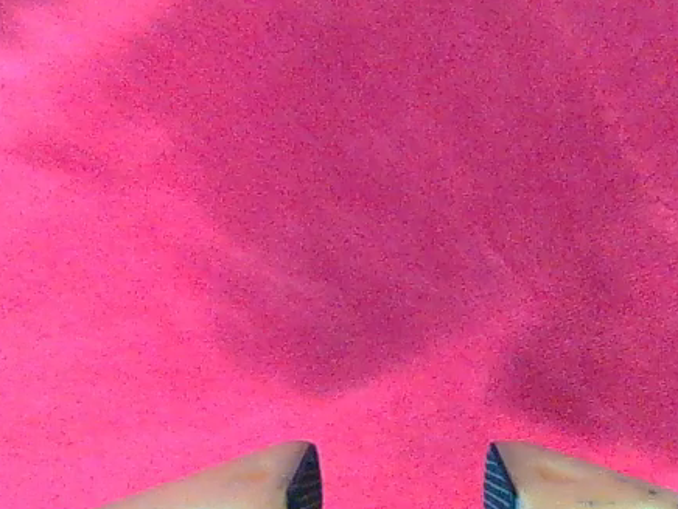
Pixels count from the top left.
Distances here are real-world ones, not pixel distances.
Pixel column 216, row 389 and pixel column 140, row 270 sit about 1 inch from each other.
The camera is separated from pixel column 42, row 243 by 4 inches.
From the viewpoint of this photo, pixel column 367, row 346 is 4 inches away.
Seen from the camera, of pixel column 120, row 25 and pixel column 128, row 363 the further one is pixel column 128, row 363.
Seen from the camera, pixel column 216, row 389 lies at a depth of 5 inches.
